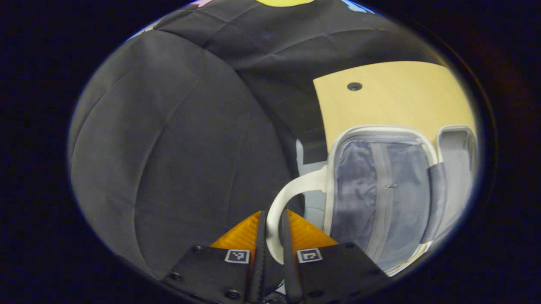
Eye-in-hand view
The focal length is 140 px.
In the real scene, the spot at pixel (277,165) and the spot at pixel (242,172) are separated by 32 cm, point to point.
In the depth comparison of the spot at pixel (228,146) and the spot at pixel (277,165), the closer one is the spot at pixel (228,146).
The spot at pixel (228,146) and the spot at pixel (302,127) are 80 cm apart.
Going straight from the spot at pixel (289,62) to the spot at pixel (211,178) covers 85 cm.
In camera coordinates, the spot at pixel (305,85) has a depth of 79 cm.
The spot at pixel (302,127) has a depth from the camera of 125 cm.
